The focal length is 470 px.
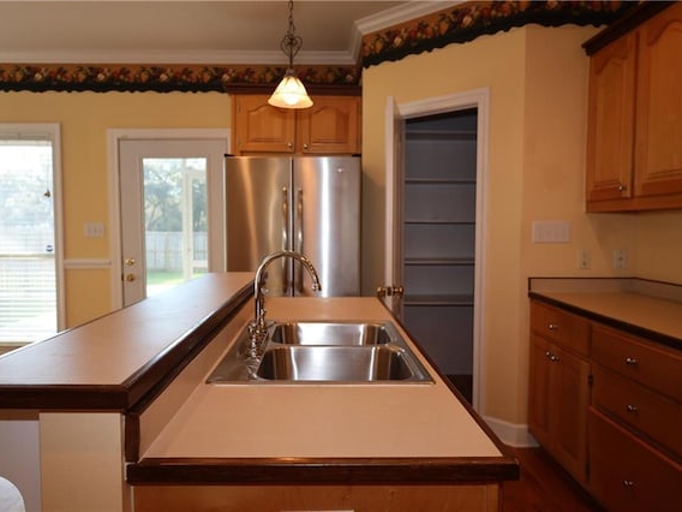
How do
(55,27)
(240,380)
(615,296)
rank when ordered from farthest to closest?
(55,27), (615,296), (240,380)

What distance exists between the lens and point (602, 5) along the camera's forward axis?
8.30 ft

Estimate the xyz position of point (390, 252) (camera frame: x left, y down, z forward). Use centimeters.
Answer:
(-26, -2, 244)

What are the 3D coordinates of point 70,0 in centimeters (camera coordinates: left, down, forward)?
(169, -159, 291)

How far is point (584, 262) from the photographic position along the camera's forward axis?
2.61 meters

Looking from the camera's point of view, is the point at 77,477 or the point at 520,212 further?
the point at 520,212

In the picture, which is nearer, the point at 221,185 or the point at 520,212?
the point at 520,212

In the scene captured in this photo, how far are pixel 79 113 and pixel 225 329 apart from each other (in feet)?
11.2

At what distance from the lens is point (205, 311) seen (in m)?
1.21

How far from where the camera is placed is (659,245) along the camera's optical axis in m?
2.45

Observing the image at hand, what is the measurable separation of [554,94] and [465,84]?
1.62 feet

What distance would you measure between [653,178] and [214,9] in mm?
2653

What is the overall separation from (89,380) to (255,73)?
3623 millimetres

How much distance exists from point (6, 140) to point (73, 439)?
4175 millimetres

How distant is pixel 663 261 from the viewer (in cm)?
242

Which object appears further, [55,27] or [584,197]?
[55,27]

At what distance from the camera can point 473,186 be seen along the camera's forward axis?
396 centimetres

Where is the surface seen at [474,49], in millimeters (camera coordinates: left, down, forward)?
(-772, -1190, 2735)

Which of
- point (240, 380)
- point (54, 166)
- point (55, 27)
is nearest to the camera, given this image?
point (240, 380)

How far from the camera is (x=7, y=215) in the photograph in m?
3.91

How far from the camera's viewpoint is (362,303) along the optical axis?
7.10 feet

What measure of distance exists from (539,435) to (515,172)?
1405 mm

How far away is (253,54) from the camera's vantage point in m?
3.81
